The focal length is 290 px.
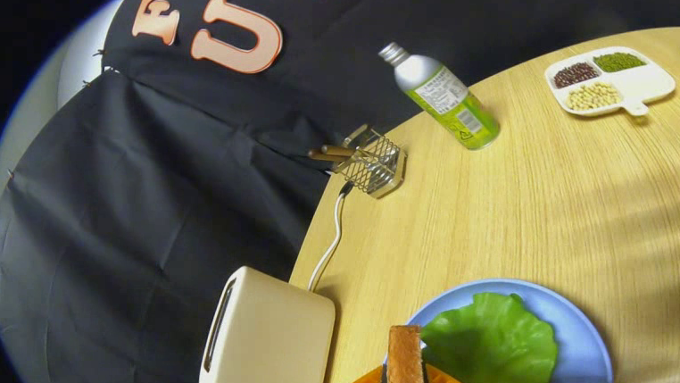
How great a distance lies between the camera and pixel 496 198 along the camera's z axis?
0.286 m

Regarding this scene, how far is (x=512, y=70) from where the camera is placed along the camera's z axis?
0.425m

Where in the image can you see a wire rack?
(373, 163)

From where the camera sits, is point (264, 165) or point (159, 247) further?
point (264, 165)

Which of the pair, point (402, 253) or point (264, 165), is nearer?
point (402, 253)

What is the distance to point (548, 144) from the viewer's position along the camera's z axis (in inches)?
10.41

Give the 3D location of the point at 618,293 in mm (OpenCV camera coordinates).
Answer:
(189, 70, 121)

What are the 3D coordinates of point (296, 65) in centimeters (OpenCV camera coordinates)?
(-13.8, -40.7, 74.9)

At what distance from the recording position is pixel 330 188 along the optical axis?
81.3 cm

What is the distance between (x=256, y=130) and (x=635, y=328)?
116.4 centimetres

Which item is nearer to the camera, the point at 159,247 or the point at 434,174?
the point at 434,174

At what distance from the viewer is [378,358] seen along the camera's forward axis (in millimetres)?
277

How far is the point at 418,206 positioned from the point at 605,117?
285 millimetres

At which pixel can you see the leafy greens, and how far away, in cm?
(496,351), 15.2 cm

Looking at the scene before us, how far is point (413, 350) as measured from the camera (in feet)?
0.403

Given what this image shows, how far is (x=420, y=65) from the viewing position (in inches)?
12.03

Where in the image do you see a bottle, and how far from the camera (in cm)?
(447,101), 32.0 cm

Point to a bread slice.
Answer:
(405, 382)

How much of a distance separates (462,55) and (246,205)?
34.98 inches

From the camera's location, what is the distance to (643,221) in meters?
0.131

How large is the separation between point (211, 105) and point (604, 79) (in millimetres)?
1147
